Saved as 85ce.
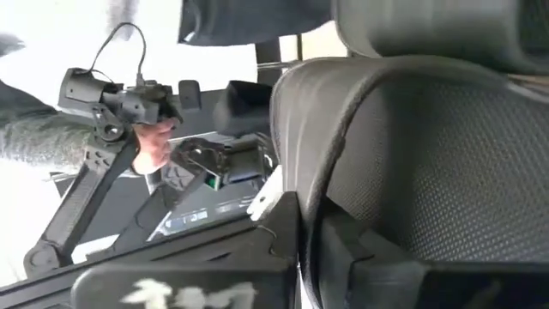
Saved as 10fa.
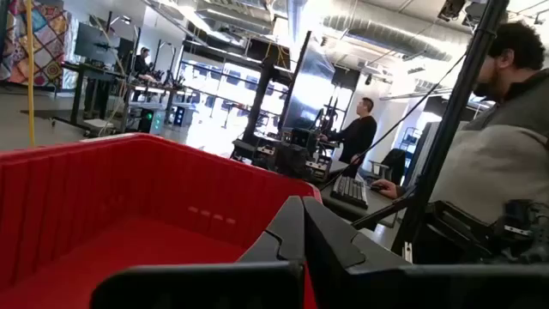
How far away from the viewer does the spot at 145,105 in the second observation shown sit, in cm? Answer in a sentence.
I'd estimate 433.8 cm.
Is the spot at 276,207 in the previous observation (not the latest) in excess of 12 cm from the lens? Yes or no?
no
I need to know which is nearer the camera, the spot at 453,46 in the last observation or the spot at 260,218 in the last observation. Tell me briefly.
The spot at 260,218 in the last observation.
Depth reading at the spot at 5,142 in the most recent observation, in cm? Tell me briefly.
Depth: 270.9 cm.
